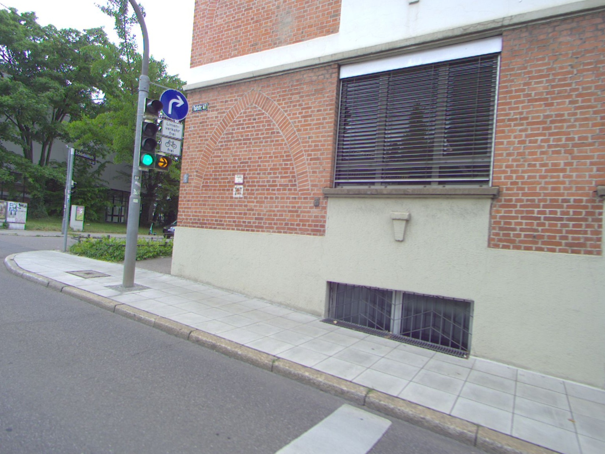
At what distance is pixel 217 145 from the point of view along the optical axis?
810 centimetres

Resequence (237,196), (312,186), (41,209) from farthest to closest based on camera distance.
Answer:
(41,209) > (237,196) > (312,186)

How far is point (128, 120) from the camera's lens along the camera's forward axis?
12653mm

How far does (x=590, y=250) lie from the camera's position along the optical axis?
4623 millimetres

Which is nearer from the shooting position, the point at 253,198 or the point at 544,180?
the point at 544,180

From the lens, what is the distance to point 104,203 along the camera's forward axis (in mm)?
35962

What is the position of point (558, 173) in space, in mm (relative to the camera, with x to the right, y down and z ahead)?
(3348, -668, 4857)

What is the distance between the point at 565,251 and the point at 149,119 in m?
7.08

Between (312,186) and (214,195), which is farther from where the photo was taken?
(214,195)

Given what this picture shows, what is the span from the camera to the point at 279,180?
720cm

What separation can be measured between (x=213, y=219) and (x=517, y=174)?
226 inches

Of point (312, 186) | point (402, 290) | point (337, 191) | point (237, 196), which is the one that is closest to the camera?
point (402, 290)

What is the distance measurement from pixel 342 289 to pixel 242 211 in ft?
8.26

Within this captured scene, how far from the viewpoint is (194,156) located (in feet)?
27.7

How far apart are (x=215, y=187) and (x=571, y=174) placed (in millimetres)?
6286

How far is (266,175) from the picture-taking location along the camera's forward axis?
737 centimetres

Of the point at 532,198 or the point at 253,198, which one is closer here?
the point at 532,198

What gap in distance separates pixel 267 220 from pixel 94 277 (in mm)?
3799

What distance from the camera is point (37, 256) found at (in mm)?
9834

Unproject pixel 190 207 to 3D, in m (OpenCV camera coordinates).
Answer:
(-2.52, -0.41, 8.45)

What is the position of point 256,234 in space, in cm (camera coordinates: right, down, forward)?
(-91, 15, 738)

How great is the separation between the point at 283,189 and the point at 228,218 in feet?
4.79

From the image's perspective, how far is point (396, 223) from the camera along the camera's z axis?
586cm
